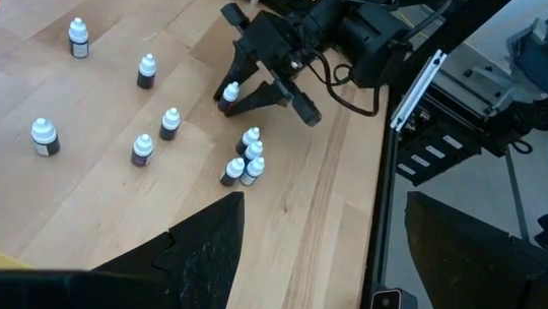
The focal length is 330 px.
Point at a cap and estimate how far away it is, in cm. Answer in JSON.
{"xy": [142, 146], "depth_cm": 32.1}
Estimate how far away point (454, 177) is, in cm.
199.2
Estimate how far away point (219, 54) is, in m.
0.481
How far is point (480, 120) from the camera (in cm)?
68.1
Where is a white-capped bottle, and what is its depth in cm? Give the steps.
Pixel: (79, 35)
Edge pixels: (77, 17), (79, 57)
Size in the image = sqrt((79 - 77)^2 + (57 - 17)^2) = 40 px
True size ≈ 4.5 cm
Distance = focal length * true size / size in the image = 330 * 4.5 / 40 = 37.1 cm
